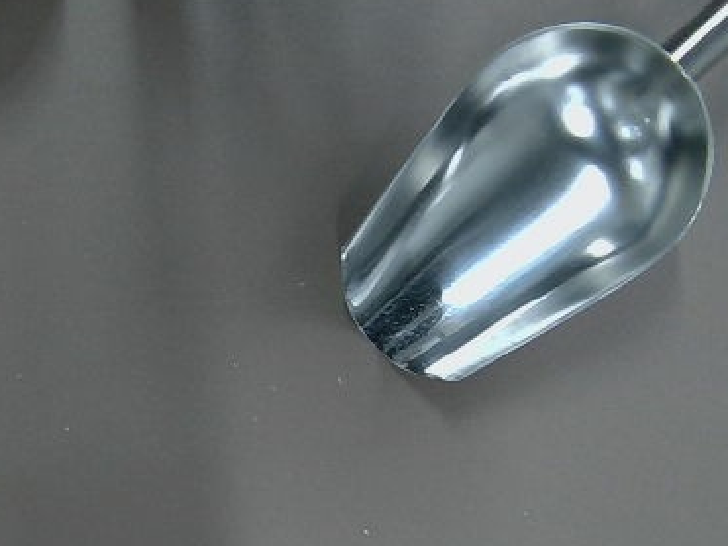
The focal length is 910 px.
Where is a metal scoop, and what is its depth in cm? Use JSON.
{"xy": [560, 175], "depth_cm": 34.6}
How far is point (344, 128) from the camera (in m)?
0.377
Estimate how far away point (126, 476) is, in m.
0.374
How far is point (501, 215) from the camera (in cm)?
34.8
